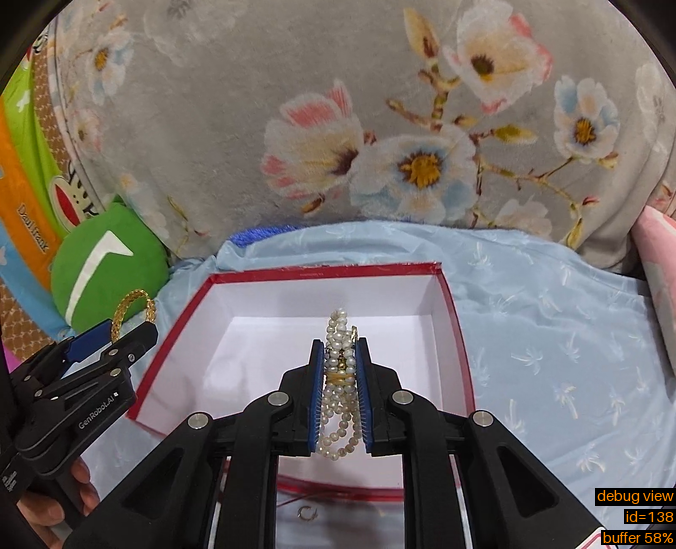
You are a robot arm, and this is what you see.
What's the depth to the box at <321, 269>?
~32.8 centimetres

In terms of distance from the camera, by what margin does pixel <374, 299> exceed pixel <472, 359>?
~5.7 centimetres

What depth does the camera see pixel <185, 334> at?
~29.9 centimetres

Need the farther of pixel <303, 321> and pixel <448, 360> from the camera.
pixel <303, 321>

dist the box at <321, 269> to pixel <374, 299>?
~8.2 centimetres

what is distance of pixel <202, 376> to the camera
~31.9 centimetres

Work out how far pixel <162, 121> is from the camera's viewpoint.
~31.3 centimetres

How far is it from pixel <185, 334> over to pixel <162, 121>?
~36.7 centimetres

